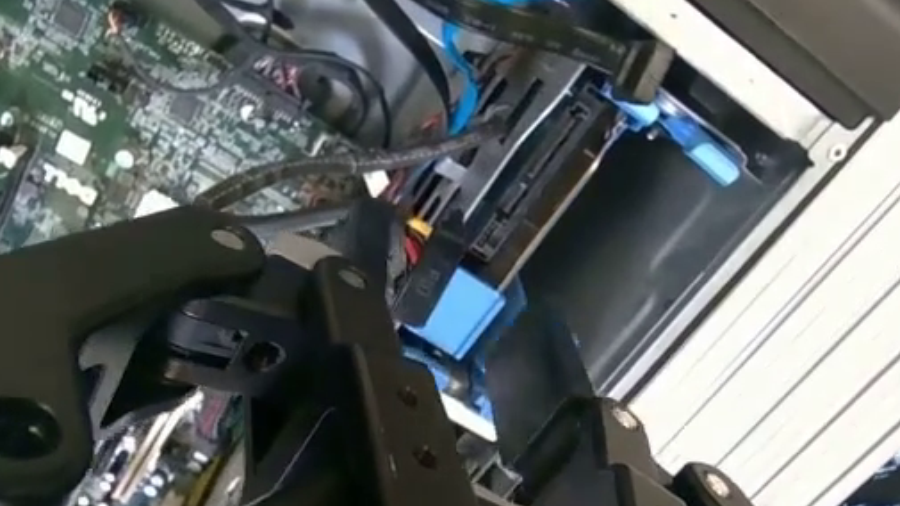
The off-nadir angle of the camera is 22°.
